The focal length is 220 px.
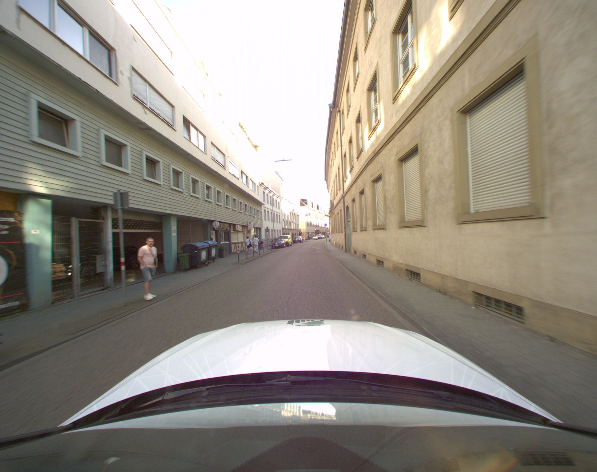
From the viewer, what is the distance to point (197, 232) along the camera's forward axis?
16592 millimetres

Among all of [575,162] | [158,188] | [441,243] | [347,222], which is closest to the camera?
[575,162]

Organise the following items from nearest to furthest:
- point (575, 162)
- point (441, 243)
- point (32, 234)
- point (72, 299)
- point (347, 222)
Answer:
point (575, 162), point (441, 243), point (32, 234), point (72, 299), point (347, 222)

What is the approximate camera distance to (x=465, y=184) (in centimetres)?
452

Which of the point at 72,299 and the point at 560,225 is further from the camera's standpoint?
the point at 72,299

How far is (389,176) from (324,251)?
13.7m

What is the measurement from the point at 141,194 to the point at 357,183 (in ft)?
36.4

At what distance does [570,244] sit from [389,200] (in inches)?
223

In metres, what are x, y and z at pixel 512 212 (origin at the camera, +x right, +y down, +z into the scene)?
(3.17, -0.34, 3.38)

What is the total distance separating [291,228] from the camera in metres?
58.5

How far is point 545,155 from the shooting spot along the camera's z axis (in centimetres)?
293

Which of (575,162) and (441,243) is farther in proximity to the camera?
(441,243)

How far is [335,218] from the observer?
94.6 feet

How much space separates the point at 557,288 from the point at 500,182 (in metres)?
1.84

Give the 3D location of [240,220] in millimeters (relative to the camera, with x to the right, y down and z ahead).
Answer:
(-6420, -1428, 23134)

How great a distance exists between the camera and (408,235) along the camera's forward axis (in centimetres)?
692

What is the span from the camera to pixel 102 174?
25.1 ft

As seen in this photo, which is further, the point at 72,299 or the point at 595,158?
the point at 72,299

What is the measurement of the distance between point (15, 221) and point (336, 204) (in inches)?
907

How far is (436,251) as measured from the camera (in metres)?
5.48

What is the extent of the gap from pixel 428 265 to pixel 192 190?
13.4 m

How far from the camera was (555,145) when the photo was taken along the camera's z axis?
282 centimetres

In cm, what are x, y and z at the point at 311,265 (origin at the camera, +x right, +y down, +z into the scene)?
(48, 157, 1139)
